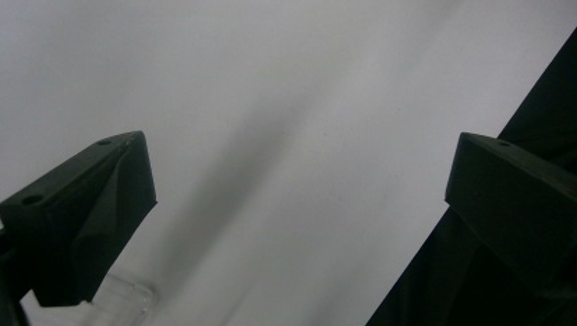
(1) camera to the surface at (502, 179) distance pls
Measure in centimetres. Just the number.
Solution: 7.5
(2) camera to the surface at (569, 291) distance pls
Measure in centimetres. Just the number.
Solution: 6.5
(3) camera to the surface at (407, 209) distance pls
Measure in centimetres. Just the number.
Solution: 18.9
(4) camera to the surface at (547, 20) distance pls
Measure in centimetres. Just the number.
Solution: 18.7
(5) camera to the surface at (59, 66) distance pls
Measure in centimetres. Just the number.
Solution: 12.7
